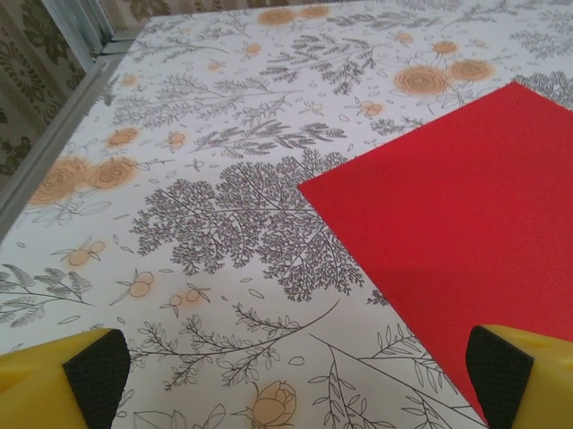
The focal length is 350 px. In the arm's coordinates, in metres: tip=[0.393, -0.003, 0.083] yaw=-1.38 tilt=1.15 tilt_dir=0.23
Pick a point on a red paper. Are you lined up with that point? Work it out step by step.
Red paper: pixel (452, 214)
Where the gripper would land if lowered straight down: (310, 400)
Gap right in the image ≈ 0.084 m
Gap up in the image ≈ 0.092 m
Image right, in the arm's axes = (cos(yaw), sin(yaw)) = (cos(-1.38), sin(-1.38)) = (0.190, -0.982)
Image up, in the arm's axes = (-sin(yaw), cos(yaw)) = (0.982, 0.190)
Move = gap right × image right + gap up × image up = 0.084 × (0.190, -0.982) + 0.092 × (0.982, 0.190) = (0.106, -0.065) m
Goal = tip + move = (0.393, -0.003) + (0.106, -0.065) = (0.499, -0.068) m
Distance to move = √(0.106² + (-0.065)²) = 0.124 m
Lined up (within 0.02 m)? 0.124 ≥ 0.02, so no
